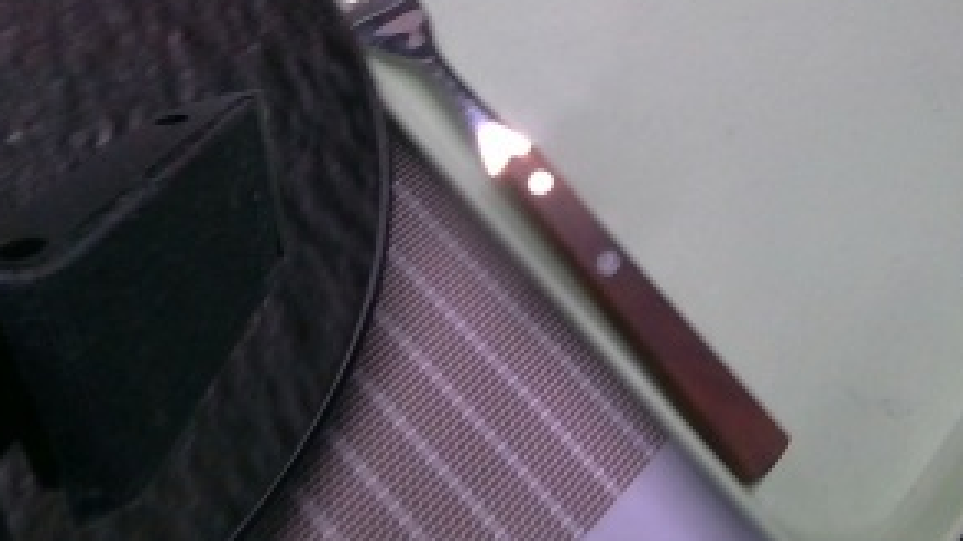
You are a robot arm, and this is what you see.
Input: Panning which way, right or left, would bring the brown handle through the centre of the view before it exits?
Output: Right.
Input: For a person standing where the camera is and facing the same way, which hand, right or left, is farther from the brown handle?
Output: Left.
